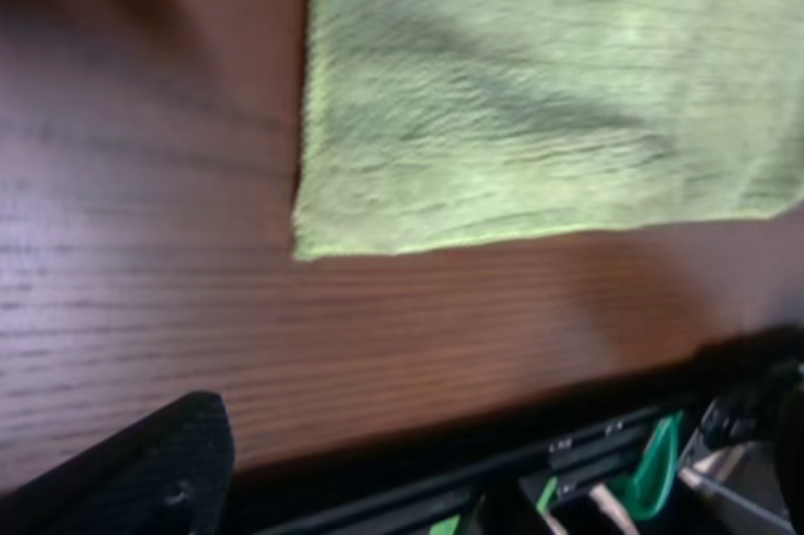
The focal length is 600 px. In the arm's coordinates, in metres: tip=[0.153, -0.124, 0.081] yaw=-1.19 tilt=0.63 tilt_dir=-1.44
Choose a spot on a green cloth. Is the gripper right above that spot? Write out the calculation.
Green cloth: at (594, 37)
Spot straight below the gripper: (285, 168)
Offset right in the image ≈ 0.109 m
Offset up in the image ≈ 0.016 m
Image right, in the arm's axes = (cos(yaw), sin(yaw)) = (cos(-1.19), sin(-1.19)) = (0.372, -0.928)
Image up, in the arm's axes = (-sin(yaw), cos(yaw)) = (0.928, 0.372)
Move = offset right × image right + offset up × image up = 0.109 × (0.372, -0.928) + 0.016 × (0.928, 0.372) = (0.055, -0.095) m
Goal = tip + move = (0.153, -0.124) + (0.055, -0.095) = (0.208, -0.219) m
Length of the move = √(0.055² + (-0.095)²) = 0.110 m
Lined up (within 0.02 m)? 0.110 ≥ 0.02, so no
